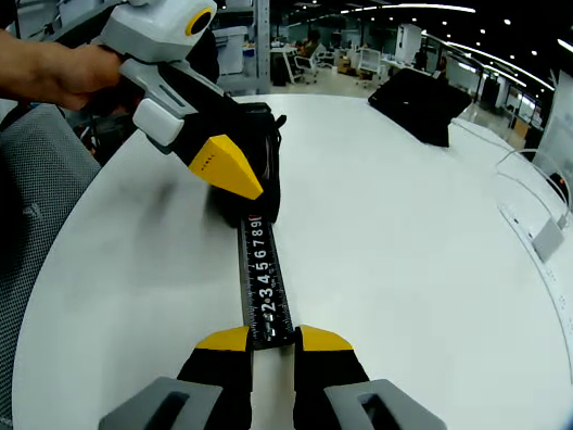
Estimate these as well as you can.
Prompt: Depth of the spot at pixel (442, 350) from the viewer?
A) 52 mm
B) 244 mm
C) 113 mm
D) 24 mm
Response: C

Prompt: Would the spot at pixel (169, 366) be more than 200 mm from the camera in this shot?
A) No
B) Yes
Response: A

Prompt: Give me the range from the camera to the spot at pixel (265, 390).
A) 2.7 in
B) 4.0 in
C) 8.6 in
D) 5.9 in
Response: B

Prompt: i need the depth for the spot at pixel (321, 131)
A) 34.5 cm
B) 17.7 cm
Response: A

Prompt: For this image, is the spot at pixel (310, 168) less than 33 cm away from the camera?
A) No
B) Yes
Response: B

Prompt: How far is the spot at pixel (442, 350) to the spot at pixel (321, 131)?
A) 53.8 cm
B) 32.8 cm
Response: B

